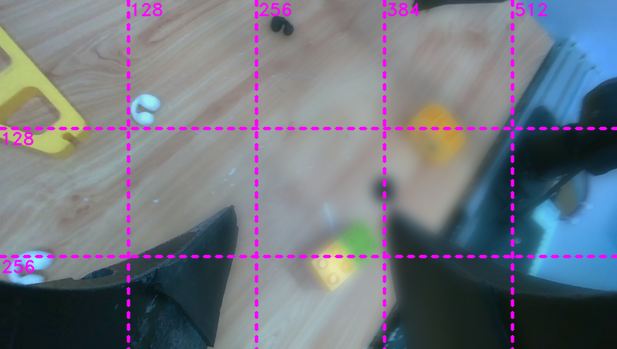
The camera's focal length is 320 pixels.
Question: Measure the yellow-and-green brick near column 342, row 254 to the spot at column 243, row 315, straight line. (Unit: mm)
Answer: 100

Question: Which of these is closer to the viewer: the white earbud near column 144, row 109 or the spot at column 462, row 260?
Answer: spot at column 462, row 260

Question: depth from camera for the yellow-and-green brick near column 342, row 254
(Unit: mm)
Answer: 274

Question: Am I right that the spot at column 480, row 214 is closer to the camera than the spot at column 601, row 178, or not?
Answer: yes

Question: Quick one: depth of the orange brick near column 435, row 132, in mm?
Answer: 349

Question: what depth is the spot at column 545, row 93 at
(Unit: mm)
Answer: 511

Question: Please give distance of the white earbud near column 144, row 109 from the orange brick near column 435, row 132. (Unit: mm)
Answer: 295

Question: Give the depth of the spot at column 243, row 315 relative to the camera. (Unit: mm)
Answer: 270

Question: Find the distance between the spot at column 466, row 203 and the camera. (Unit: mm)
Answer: 398

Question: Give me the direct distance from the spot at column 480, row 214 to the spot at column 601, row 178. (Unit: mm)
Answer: 283

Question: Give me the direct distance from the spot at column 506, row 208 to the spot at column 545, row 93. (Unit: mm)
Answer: 243

